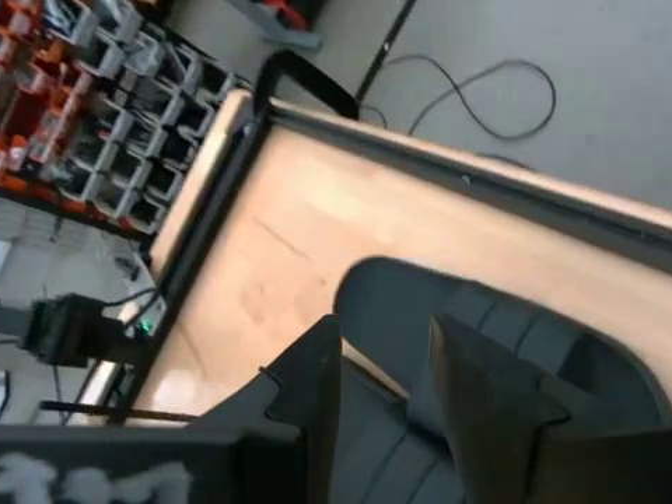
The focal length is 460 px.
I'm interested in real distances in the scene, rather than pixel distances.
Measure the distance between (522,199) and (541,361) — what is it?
0.401 feet

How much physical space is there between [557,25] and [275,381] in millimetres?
1573

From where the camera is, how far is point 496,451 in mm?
69

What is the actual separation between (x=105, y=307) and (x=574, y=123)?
1186 mm

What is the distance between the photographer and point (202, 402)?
0.520 meters

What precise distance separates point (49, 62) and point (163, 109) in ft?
1.445

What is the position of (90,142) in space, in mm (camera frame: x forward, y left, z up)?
(1928, 1046, 468)

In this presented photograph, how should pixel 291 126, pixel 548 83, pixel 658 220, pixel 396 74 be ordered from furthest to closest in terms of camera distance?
pixel 396 74 > pixel 548 83 > pixel 291 126 > pixel 658 220

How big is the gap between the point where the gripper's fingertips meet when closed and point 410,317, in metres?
0.218

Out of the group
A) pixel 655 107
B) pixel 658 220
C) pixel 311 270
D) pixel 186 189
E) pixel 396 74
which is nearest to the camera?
pixel 658 220

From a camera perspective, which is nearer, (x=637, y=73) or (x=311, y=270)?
(x=311, y=270)

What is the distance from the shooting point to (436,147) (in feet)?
1.227

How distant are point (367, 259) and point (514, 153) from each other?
108.9cm

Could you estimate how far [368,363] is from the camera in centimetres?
35.5

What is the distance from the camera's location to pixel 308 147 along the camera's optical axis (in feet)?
1.714

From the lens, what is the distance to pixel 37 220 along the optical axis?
232.4 cm

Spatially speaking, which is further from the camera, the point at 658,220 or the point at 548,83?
the point at 548,83

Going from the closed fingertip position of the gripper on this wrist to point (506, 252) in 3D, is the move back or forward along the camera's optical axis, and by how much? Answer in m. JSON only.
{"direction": "forward", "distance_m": 0.204}

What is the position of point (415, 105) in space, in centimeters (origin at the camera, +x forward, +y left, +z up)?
(166.2, -29.2, 53.8)

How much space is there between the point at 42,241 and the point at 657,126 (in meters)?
2.680

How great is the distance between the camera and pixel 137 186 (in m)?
2.075

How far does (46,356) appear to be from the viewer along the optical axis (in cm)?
53.7

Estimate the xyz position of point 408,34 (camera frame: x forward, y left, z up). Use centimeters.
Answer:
(181.1, -29.0, 87.4)

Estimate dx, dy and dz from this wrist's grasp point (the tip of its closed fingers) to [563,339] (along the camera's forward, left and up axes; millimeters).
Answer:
(118, -104, -25)

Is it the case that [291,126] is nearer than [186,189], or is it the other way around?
[291,126]

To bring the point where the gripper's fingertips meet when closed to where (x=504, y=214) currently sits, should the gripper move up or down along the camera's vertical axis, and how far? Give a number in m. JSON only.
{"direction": "up", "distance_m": 0.046}

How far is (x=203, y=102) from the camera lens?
6.770 feet
